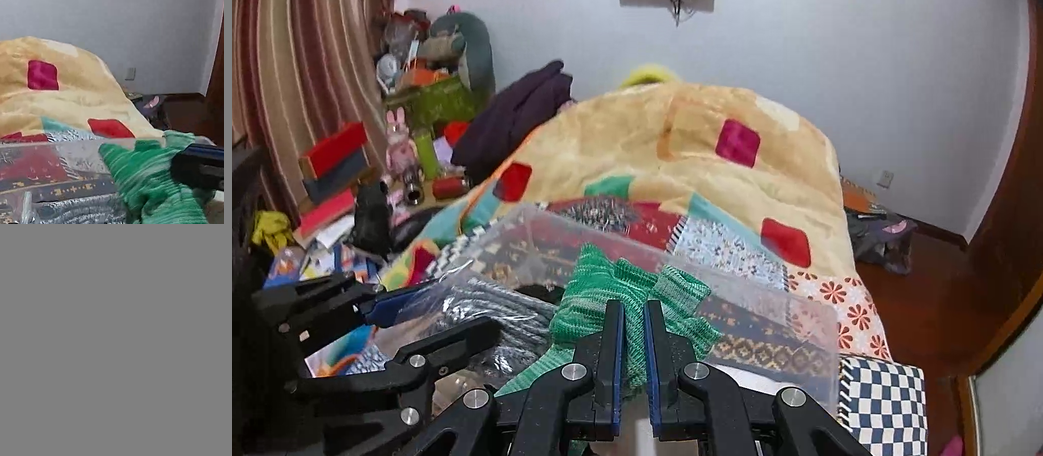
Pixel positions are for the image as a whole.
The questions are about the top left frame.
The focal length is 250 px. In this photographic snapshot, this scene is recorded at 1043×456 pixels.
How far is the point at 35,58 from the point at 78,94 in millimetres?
153

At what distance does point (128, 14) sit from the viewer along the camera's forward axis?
1642 millimetres

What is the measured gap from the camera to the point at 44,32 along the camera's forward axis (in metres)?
1.413

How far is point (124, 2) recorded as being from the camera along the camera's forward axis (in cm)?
158.7

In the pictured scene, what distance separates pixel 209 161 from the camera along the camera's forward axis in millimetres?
123

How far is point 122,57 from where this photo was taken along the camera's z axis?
1.773 metres

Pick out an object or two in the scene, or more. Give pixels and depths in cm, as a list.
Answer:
- heaped yellow blanket (18, 88): 58.7 cm
- glove (160, 213): 12.5 cm

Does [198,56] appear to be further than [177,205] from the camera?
Yes

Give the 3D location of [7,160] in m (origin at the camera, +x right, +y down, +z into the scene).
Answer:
(-0.091, 0.041, 0.203)

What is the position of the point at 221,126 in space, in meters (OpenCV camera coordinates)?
(0.939, 0.078, 2.003)

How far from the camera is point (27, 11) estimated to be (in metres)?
1.301

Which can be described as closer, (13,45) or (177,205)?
(177,205)

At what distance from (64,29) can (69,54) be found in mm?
826

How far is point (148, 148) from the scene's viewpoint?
0.526 feet

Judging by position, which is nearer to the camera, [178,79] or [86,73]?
[86,73]

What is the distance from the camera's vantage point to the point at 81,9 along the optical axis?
1.461 meters

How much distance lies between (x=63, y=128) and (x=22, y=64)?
0.901 feet

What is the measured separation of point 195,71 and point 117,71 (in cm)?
84.5
